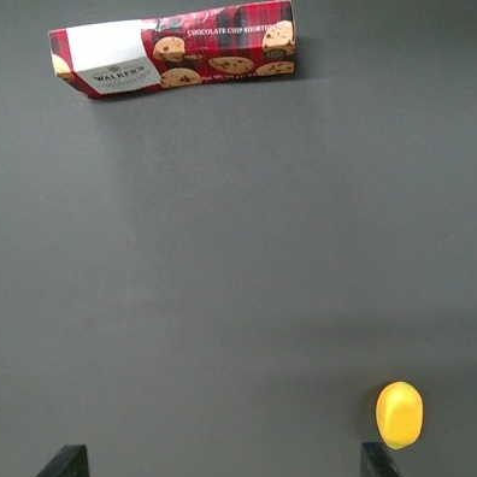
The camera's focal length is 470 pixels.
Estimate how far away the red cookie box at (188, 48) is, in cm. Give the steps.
True size ≈ 23.3 cm
Endpoints: (53, 66), (293, 35)
Apparent size = √((293 - 53)² + (66 - 35)²) = 242 px
Depth = focal length × true size / apparent size = 470 × 23.3 / 242 = 45.3 cm
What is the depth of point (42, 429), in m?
0.603
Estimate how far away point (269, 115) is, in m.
0.531
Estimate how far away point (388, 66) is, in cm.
51.9
